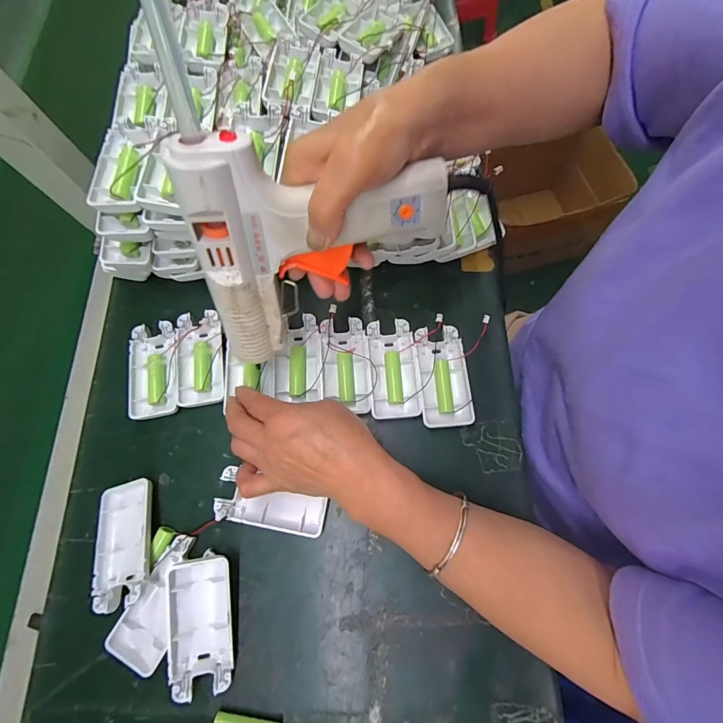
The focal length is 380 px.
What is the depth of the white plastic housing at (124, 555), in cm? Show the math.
Edge pixels: (127, 482), (115, 611)
Real size ≈ 10.8 cm
Size in the image = √((127 − 115)² + (611 − 482)²) = 130 px
Depth = focal length × real size ÷ size in the image = 380 × 10.8 ÷ 130 = 31.6 cm
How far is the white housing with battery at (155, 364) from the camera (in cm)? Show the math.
Edge pixels: (159, 321), (158, 417)
Real size ≈ 9.2 cm
Size in the image = √((159 − 158)² + (417 − 321)²) = 96 px
Depth = focal length × real size ÷ size in the image = 380 × 9.2 ÷ 96 = 36.4 cm
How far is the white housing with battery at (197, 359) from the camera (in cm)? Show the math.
Edge pixels: (204, 310), (206, 405)
Real size ≈ 9.3 cm
Size in the image = √((206 − 204)² + (405 − 310)²) = 95 px
Depth = focal length × real size ÷ size in the image = 380 × 9.3 ÷ 95 = 37.2 cm
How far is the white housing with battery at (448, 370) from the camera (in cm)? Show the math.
Edge pixels: (443, 325), (452, 427)
Real size ≈ 9.4 cm
Size in the image = √((452 − 443)² + (427 − 325)²) = 102 px
Depth = focal length × real size ÷ size in the image = 380 × 9.4 ÷ 102 = 35.0 cm
